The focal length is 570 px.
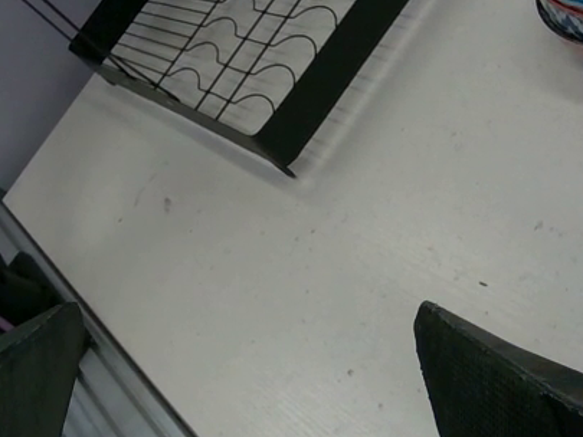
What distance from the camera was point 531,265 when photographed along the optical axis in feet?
1.223

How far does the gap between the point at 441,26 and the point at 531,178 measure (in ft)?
0.575

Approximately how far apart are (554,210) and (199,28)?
448mm

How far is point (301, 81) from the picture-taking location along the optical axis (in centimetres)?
45.0

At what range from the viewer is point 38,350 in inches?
4.51

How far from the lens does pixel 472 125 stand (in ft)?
1.447

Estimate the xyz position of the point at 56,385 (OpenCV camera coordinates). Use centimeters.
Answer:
(-5.4, 3.8, 12.5)

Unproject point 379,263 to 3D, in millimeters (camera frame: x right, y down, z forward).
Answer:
(65, 34, 429)

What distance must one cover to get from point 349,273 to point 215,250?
14.1 cm

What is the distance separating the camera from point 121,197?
62.8cm

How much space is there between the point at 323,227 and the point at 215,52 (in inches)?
10.46

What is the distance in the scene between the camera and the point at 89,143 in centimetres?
71.5

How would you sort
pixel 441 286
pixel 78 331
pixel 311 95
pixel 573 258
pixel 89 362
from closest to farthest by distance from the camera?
pixel 78 331 → pixel 573 258 → pixel 441 286 → pixel 311 95 → pixel 89 362

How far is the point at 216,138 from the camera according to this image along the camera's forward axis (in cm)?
58.7

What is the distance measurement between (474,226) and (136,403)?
316 mm

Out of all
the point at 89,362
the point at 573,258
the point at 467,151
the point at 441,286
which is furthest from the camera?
the point at 89,362

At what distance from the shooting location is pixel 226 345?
18.33 inches

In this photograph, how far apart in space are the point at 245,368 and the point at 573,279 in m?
0.242

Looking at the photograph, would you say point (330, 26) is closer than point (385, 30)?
No

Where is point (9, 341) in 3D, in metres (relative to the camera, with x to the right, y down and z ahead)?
(-0.056, 0.025, 0.109)

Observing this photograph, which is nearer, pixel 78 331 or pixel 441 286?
pixel 78 331

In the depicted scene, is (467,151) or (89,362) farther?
(89,362)

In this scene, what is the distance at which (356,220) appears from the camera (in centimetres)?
45.7
